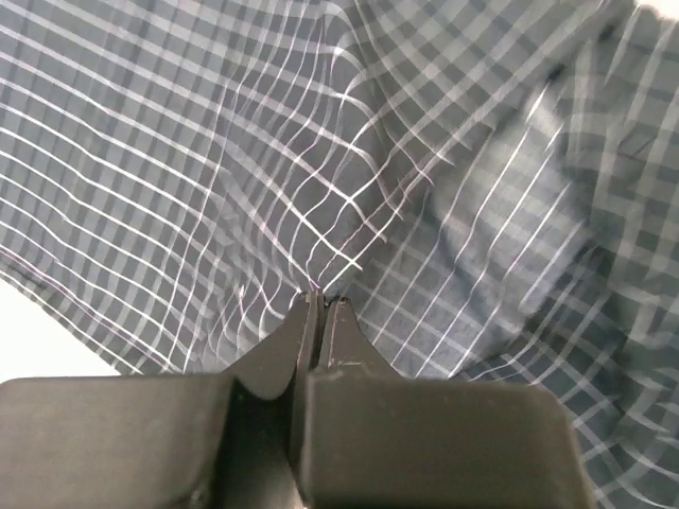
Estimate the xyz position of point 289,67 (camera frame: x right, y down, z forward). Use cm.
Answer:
(-2.9, -11.2, 24.3)

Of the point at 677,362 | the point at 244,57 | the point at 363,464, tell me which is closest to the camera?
the point at 363,464

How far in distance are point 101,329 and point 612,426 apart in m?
0.337

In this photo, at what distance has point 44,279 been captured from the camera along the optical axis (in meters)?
0.321

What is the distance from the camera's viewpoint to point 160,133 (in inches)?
11.09

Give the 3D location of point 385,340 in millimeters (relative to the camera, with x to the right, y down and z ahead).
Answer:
(28, 51, 257)

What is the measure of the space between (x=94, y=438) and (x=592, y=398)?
25.1cm

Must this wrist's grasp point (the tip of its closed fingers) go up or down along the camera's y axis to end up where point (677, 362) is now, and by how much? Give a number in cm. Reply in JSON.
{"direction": "down", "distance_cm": 3.3}

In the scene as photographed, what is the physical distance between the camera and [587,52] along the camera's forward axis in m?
0.216

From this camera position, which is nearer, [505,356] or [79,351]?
[505,356]

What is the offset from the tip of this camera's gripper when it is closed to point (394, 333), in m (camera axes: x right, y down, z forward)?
(0.039, 0.029, 0.106)

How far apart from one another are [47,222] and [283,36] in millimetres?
223

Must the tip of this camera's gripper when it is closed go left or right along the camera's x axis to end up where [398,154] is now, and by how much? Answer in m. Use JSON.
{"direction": "right", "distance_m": 0.039}

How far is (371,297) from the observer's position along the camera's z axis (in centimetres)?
25.6

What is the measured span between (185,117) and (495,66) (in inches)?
7.72

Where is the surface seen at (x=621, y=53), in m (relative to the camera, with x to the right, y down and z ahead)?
(0.144, -0.105, 0.211)

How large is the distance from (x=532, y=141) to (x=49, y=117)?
324 millimetres

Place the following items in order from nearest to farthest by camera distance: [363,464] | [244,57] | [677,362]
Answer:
[363,464]
[677,362]
[244,57]

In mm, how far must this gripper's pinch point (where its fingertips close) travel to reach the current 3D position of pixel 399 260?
112

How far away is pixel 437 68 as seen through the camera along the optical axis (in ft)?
0.768

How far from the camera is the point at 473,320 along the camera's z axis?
0.798 feet

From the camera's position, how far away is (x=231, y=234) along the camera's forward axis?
0.891 feet

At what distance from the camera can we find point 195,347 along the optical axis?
0.290 m

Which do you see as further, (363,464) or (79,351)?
(79,351)

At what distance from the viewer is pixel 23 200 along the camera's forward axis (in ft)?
1.024

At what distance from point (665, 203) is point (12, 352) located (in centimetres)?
45.7

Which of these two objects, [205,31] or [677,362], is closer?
[677,362]
